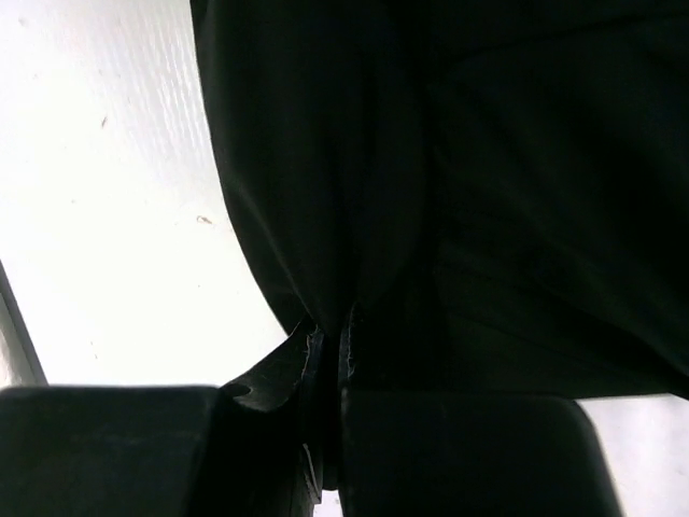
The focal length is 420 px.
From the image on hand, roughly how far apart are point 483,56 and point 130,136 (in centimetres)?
14.3

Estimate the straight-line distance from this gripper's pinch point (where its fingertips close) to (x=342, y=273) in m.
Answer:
0.013

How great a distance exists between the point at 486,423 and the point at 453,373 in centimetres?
14.7

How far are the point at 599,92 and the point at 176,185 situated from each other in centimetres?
16.5

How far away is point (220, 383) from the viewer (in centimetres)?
19.9

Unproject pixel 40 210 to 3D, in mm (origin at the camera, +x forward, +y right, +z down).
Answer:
(191, -143, -21)

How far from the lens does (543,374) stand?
164mm

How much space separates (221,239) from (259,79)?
6.8 cm

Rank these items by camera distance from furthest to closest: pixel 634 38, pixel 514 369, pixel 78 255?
pixel 78 255, pixel 514 369, pixel 634 38

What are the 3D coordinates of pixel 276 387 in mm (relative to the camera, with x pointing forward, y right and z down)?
(75, -14, 23)

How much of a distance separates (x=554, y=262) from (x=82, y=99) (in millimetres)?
201

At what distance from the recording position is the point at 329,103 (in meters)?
0.148

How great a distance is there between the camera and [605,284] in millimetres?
152

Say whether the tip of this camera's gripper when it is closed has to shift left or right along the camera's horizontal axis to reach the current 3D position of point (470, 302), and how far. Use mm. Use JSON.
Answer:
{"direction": "right", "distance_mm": 51}

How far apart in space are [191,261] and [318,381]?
4.86 inches

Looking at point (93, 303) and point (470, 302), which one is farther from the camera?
point (93, 303)

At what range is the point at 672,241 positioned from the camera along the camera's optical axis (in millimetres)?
148

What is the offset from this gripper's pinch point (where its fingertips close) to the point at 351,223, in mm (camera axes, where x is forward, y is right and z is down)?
(5, 5, -30)

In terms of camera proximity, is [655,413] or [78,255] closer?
[655,413]

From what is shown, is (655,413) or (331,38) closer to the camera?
(331,38)

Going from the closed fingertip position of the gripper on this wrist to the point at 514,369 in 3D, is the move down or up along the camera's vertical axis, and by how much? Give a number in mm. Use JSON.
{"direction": "down", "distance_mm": 26}

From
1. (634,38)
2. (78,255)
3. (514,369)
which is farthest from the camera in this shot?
(78,255)

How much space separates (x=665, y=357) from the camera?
0.155 metres

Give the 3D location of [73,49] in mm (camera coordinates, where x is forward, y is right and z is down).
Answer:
(170, -114, -84)

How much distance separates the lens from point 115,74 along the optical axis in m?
0.170

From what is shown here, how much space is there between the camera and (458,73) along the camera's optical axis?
0.149m

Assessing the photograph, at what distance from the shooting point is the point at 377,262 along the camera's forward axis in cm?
15.7
